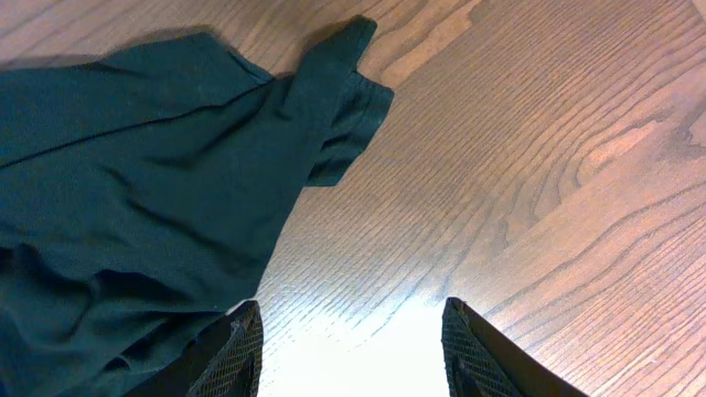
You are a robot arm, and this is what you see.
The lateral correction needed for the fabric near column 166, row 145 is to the left.
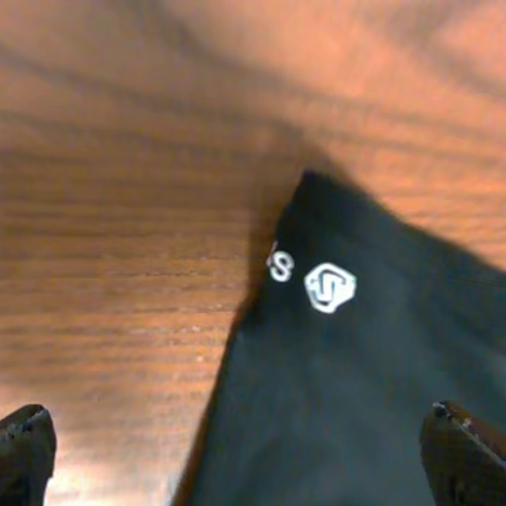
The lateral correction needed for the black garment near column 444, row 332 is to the right.
